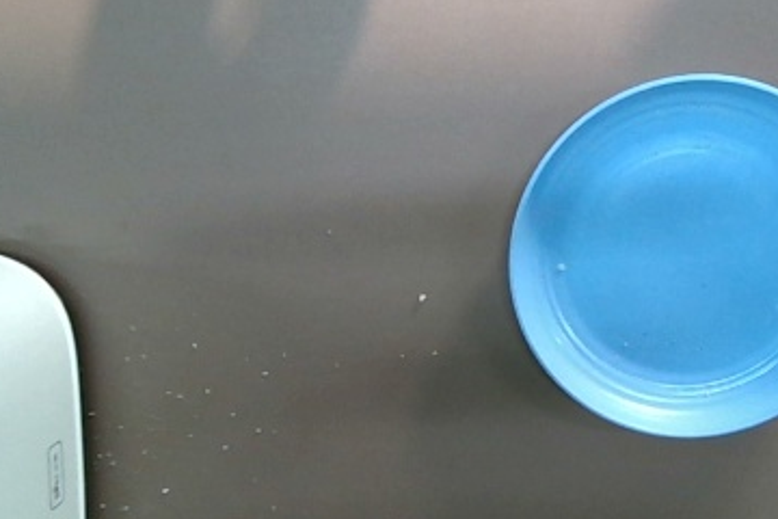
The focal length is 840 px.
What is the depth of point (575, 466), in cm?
50.1
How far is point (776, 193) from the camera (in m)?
0.455
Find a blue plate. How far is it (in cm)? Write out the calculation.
Location: (699, 243)
Edges: (696, 76), (696, 435)
Span in the image = 435 - 76 = 359 px
Real span ≈ 19.8 cm
Depth = focal length * real span / span in the image = 840 * 19.8 / 359 = 46.3 cm
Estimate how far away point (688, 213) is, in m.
0.460
